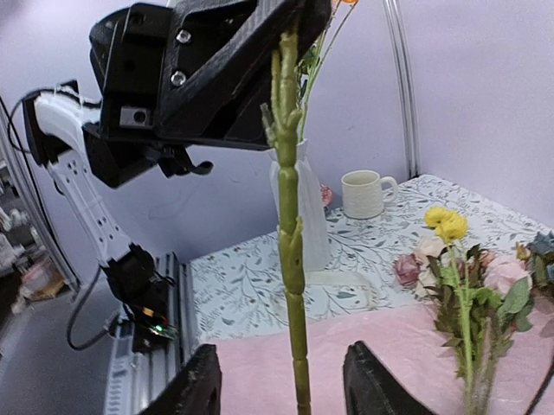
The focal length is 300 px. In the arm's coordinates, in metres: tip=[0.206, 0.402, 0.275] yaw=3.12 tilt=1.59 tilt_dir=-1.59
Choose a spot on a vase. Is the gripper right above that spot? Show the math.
Vase: pixel (316, 257)
Spot straight below the gripper: below the image
Error right in the image ≈ 0.016 m
Error up in the image ≈ 0.368 m
Image right, in the arm's axes = (cos(yaw), sin(yaw)) = (cos(3.12), sin(3.12)) = (-1.000, 0.022)
Image up, in the arm's axes = (-sin(yaw), cos(yaw)) = (-0.022, -1.000)
Move = error right × image right + error up × image up = 0.016 × (-1.000, 0.022) + 0.368 × (-0.022, -1.000) = (-0.024, -0.368) m
Target = tip + move = (0.206, 0.402) + (-0.024, -0.368) = (0.182, 0.034) m
Distance to move = √((-0.024)² + (-0.368)²) = 0.369 m
Lined up (within 0.02 m)? 0.369 ≥ 0.02, so no
